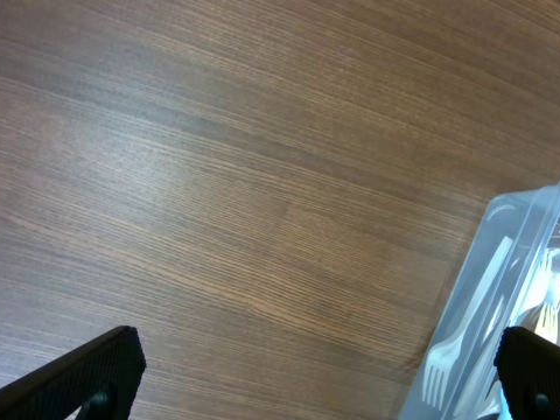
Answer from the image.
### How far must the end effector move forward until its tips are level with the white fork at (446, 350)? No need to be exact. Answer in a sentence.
It's 187 mm.

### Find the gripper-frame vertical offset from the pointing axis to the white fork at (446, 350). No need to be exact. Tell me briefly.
198 mm down.

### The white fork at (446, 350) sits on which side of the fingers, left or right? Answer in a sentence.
It's right for the white fork at (446, 350).

